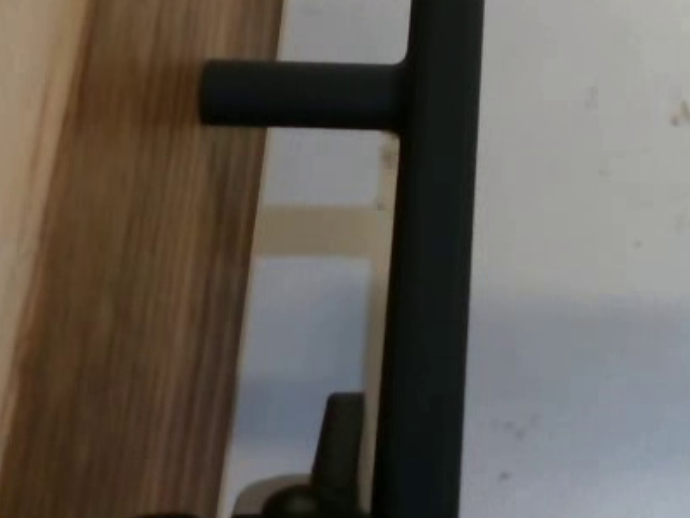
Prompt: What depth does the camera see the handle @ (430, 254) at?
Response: The depth of the handle @ (430, 254) is 16.7 cm.

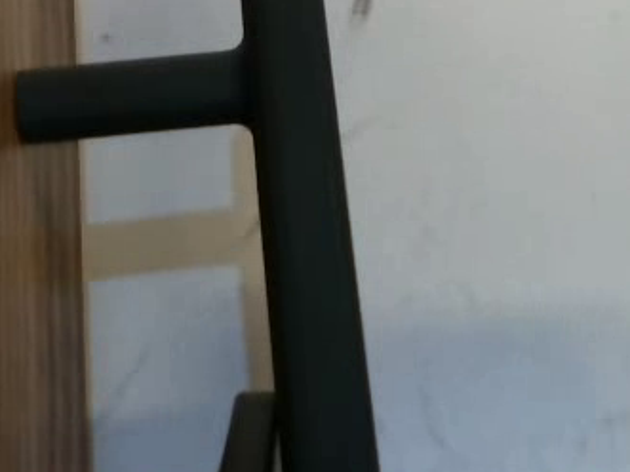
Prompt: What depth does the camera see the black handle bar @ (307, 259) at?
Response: The depth of the black handle bar @ (307, 259) is 16.3 cm.

